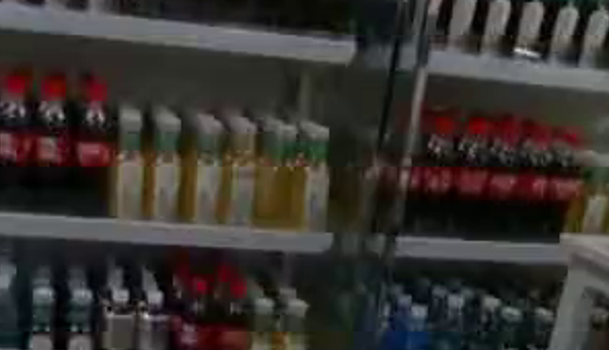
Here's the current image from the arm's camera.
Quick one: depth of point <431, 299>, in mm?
1522

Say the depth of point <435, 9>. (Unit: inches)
48.0

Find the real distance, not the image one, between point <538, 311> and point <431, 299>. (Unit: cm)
23.9

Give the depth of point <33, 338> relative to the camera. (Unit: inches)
46.7

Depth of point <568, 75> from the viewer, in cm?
148.9

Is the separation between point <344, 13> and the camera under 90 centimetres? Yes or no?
No.

